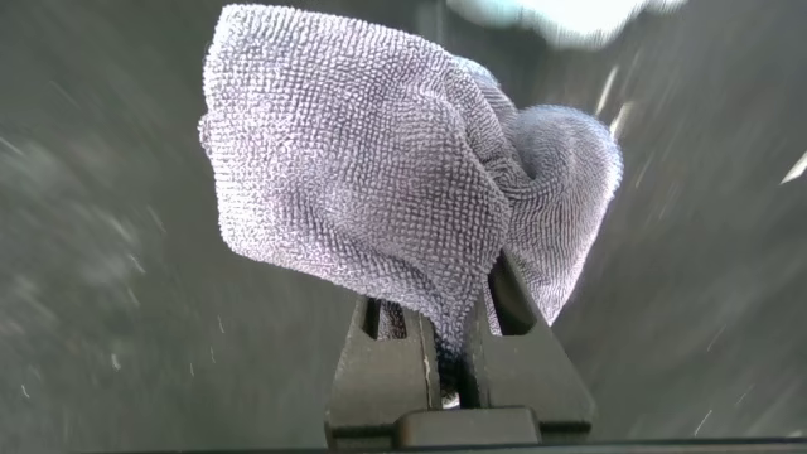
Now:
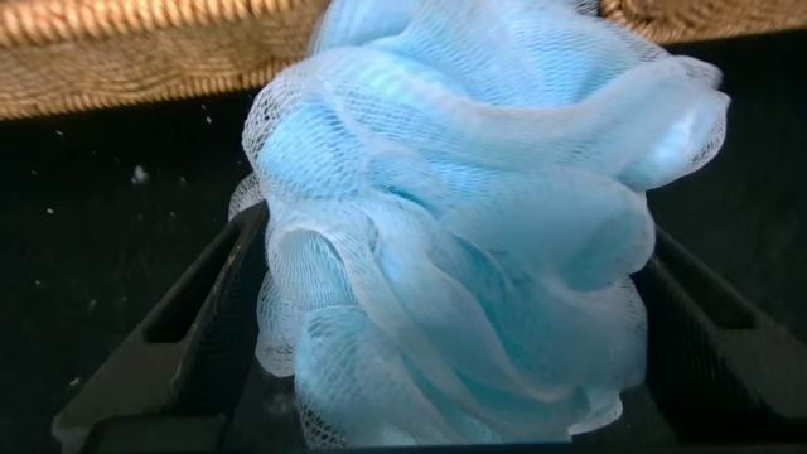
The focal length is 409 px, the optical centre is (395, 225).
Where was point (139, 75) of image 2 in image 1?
out of view
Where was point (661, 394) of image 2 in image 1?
on the gripper
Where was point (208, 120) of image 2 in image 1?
out of view
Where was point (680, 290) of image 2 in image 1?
on the gripper
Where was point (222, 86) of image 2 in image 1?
out of view
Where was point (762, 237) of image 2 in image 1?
out of view
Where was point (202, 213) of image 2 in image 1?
out of view
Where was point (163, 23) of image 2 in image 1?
out of view
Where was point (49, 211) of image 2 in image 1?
out of view
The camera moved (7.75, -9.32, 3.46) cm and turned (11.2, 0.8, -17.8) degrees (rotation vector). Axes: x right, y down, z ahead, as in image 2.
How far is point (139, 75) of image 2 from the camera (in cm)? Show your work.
In image 1: out of view, so can't triangulate
Depth by eye ≈ 12.5 cm
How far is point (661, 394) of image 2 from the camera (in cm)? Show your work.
In image 1: it moves with the camera, so can't triangulate
Depth by eye ≈ 8.1 cm
